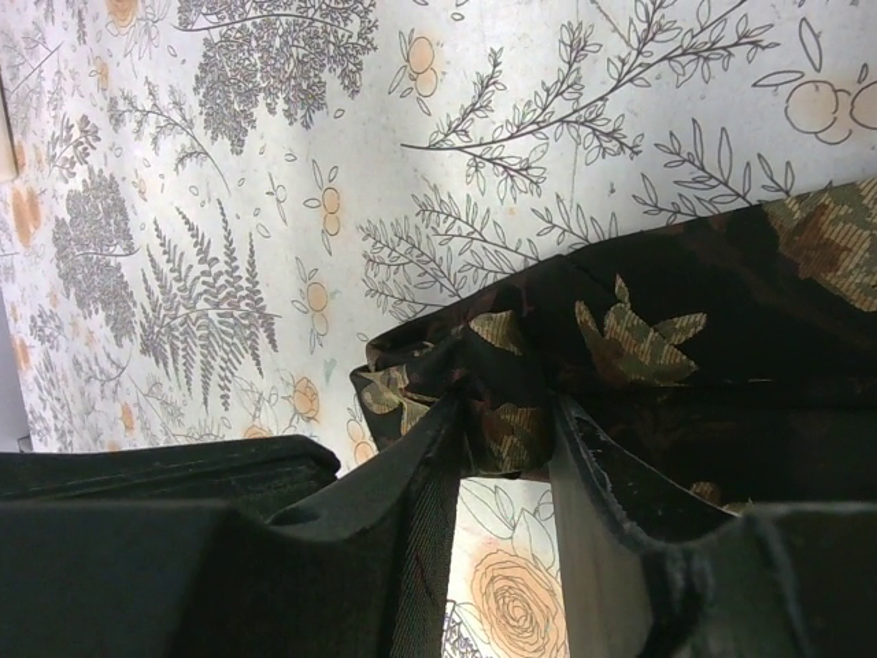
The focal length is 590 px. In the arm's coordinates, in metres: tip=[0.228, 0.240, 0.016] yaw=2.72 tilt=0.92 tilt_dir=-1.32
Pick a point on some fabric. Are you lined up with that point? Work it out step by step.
Fabric: pixel (306, 163)
Going straight down, the gripper lands at: (538, 396)
Gap right in the image ≈ -0.101 m
Gap up in the image ≈ 0.066 m
Image right, in the arm's axes = (cos(yaw), sin(yaw)) = (cos(2.72), sin(2.72)) = (-0.912, 0.409)
Image up, in the arm's axes = (-sin(yaw), cos(yaw)) = (-0.409, -0.912)
Move = gap right · image right + gap up · image up = -0.101 · (-0.912, 0.409) + 0.066 · (-0.409, -0.912) = (0.065, -0.102) m
Target = tip + move = (0.228, 0.240) + (0.065, -0.102) = (0.293, 0.138) m
Distance to move = √(0.065² + (-0.102)²) = 0.121 m
Lined up (within 0.02 m)? 0.121 ≥ 0.02, so no
